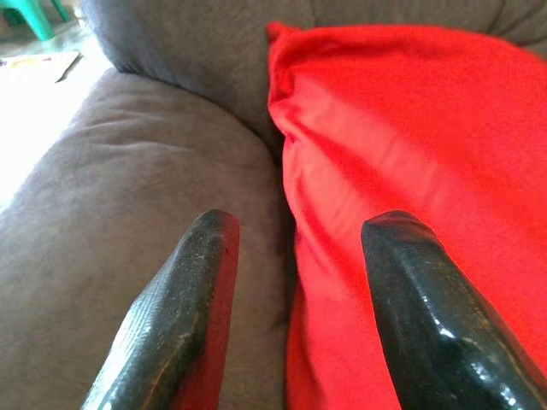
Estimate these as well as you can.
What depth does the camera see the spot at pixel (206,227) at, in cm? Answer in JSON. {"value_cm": 8.4}
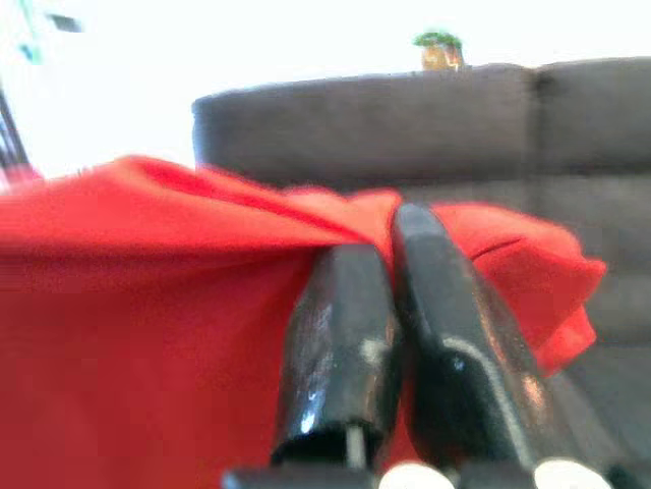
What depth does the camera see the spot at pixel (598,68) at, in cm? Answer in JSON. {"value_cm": 73.9}
